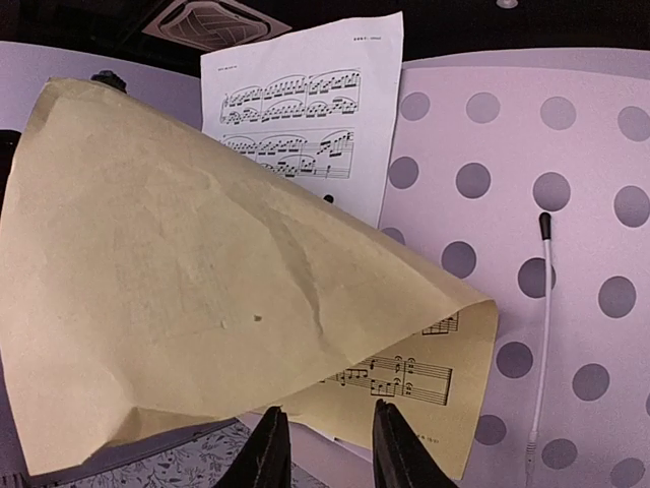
the sheet at 303,102 position wrt fingertips (centimetres; count right and down and forward as positive) = [-1.8, -7.8, 20.2]
